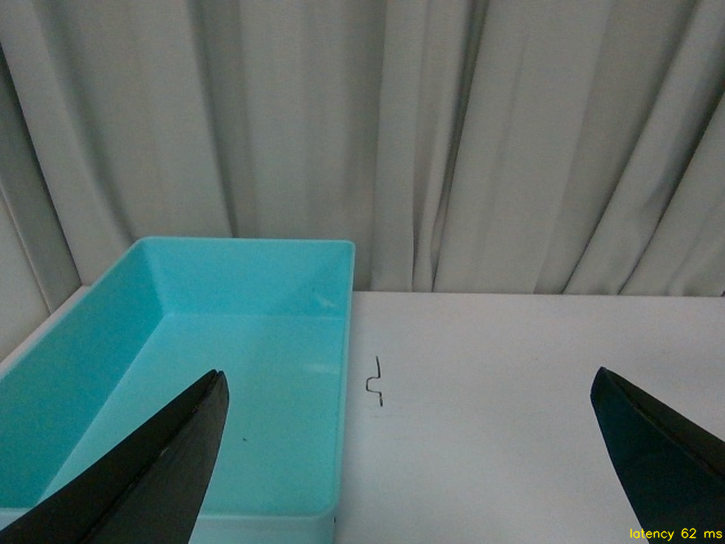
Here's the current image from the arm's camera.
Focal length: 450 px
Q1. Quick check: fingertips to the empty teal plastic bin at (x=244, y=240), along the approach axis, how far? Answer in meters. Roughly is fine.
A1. 0.38

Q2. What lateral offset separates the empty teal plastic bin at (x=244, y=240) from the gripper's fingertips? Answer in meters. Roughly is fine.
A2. 0.14 left

